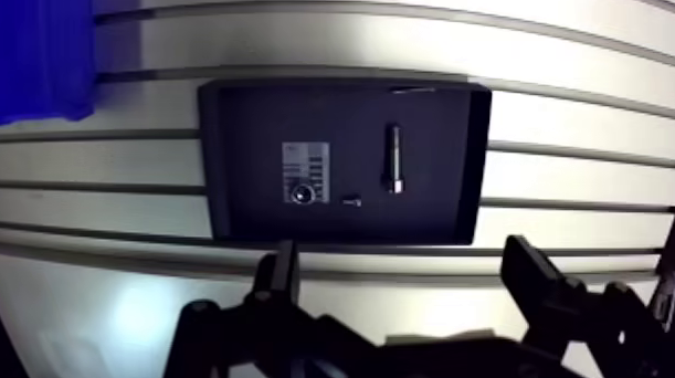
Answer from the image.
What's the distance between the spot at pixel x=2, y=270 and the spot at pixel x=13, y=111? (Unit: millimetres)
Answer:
216 mm
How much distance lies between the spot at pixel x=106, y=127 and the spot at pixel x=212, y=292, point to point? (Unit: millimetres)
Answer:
177 mm
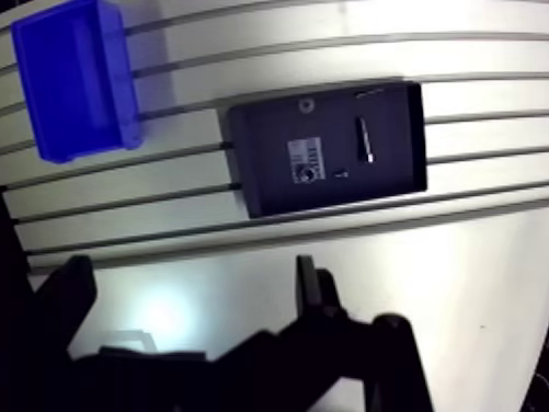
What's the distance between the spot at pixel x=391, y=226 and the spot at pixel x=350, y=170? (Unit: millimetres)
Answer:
95 mm
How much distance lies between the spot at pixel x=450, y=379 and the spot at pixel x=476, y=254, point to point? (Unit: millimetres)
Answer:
242 mm
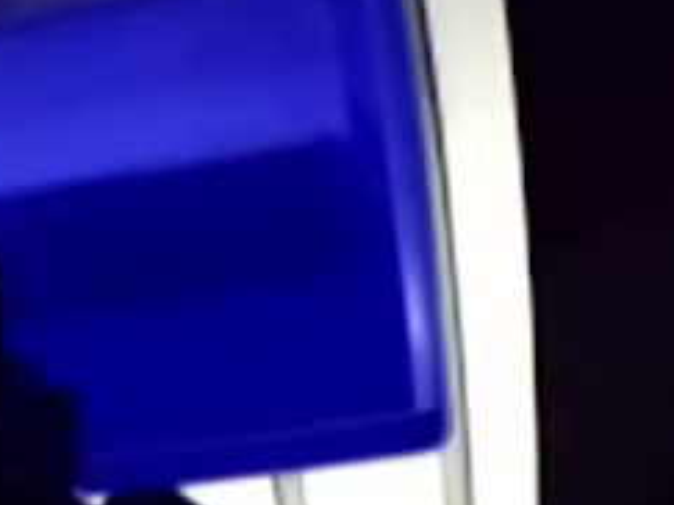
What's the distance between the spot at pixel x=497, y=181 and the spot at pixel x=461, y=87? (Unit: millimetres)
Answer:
28 mm
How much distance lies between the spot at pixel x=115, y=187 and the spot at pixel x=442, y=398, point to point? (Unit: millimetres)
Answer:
101 mm
